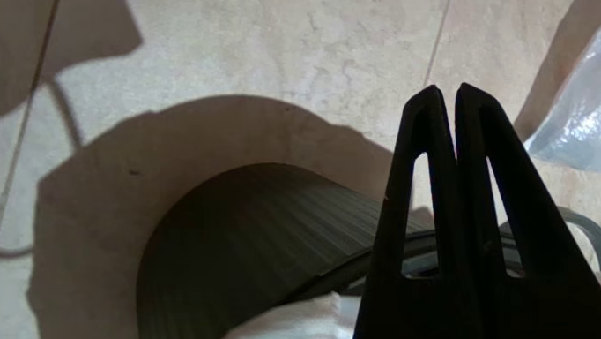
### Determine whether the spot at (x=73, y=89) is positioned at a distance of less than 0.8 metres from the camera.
yes

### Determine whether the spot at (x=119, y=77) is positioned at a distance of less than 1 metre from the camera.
yes

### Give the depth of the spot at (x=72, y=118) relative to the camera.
~0.437 metres

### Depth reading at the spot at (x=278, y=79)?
~0.479 metres

